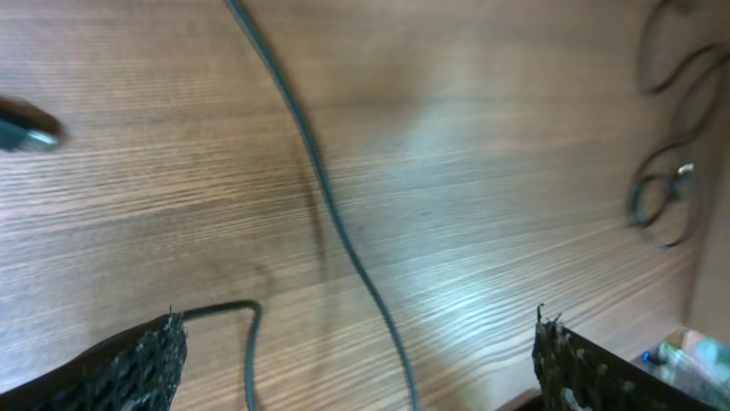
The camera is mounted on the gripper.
Input: please estimate depth for pixel (202, 51)
Output: 21.7 centimetres.
Input: Judging from the image, how far is pixel (441, 315) from pixel (486, 97)?
Output: 21.2 centimetres.
Input: What's the distance from my viewpoint to pixel (95, 50)?
Output: 19.2 centimetres.
Input: Is pixel (486, 97) nearer the camera than pixel (139, 293), or is it the reverse?
Output: Pixel (139, 293).
Input: What is the true 3D distance from pixel (139, 293) to pixel (95, 50)?
Output: 14.2 centimetres.
Input: Report the point-to-point distance between pixel (347, 386) and pixel (18, 59).
Output: 31.7 centimetres.
Input: Pixel (441, 315) is further than pixel (18, 59) by how much?
Output: 18.9 centimetres.
